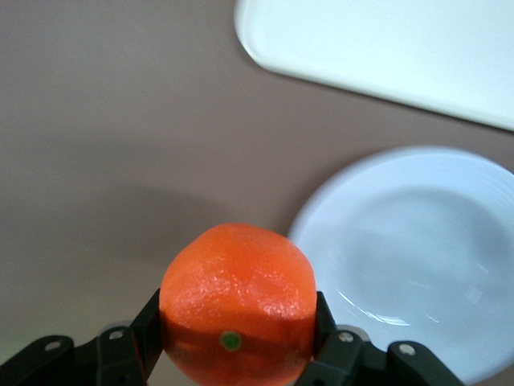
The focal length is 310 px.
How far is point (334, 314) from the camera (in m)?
0.284
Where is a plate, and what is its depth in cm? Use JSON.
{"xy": [405, 235], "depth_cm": 27.0}
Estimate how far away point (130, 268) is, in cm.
30.9
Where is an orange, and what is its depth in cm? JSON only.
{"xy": [238, 295], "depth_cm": 12.5}
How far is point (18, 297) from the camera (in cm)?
32.9
